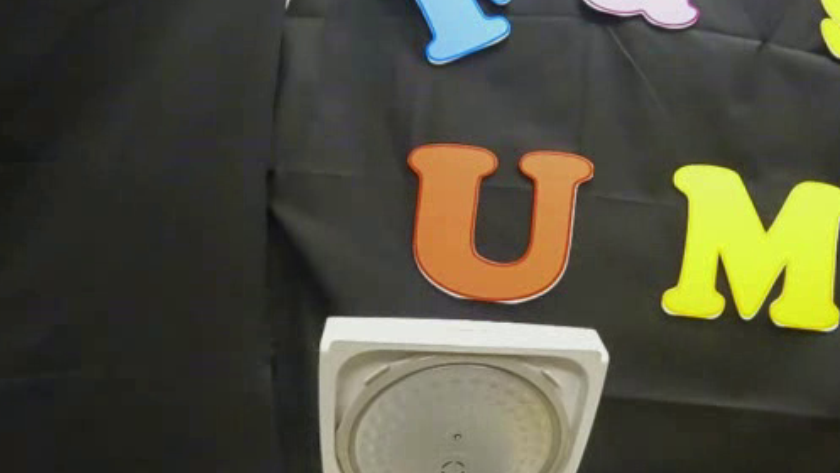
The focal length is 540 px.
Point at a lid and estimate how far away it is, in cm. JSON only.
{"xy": [455, 397], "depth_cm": 41.9}
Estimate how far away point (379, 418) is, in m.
0.421
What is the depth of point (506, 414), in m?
0.429
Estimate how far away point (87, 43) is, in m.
0.556
